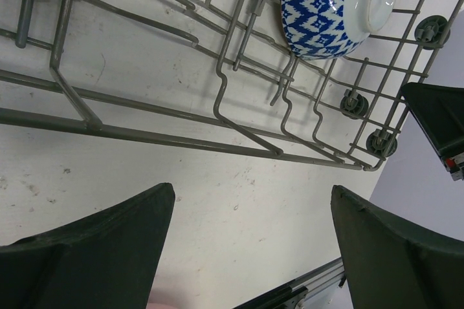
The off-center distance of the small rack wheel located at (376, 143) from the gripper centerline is 12.8 cm right.
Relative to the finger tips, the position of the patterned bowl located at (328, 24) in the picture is higher.
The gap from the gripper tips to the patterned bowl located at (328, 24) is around 14.9 cm.
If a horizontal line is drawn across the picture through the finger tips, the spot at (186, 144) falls above it.
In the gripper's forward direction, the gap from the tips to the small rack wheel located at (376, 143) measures 12.3 cm.
